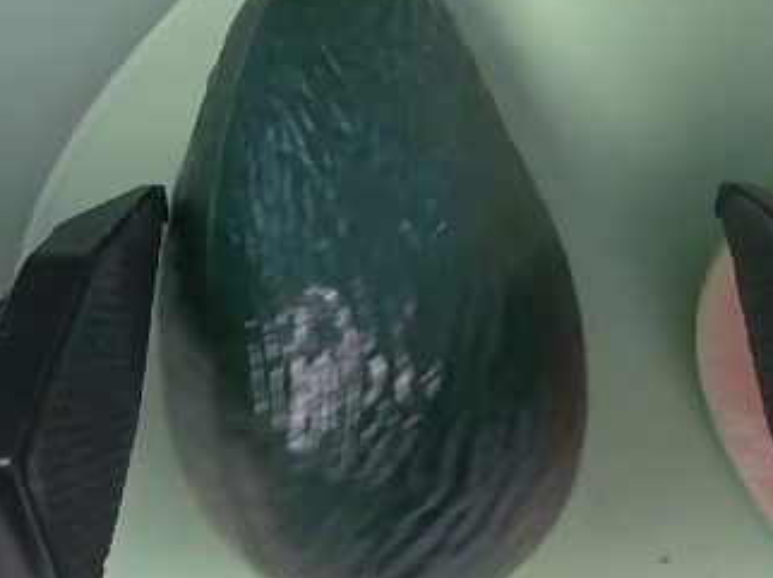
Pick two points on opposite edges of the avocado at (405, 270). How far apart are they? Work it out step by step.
Physical size ≈ 5.3 cm
Endpoints: (161, 306), (562, 248)
Size in pixels = √((562 − 161)² + (306 − 248)²) = 405 px
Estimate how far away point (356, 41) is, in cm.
11.6
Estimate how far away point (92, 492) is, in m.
0.096
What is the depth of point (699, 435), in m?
0.179
